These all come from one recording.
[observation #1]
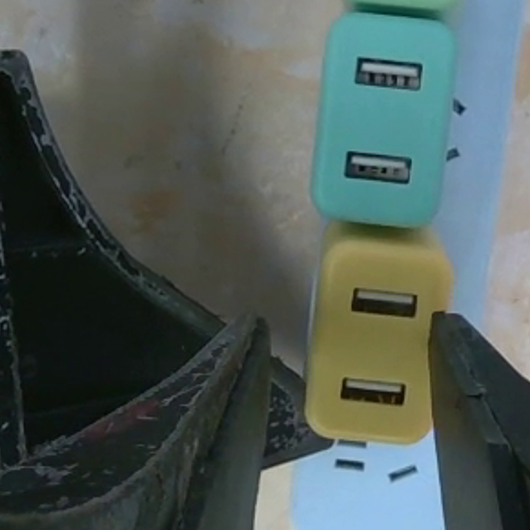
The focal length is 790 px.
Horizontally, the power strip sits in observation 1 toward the right.
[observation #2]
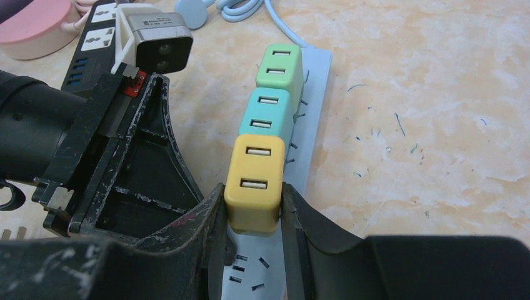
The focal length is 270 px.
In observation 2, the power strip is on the left.
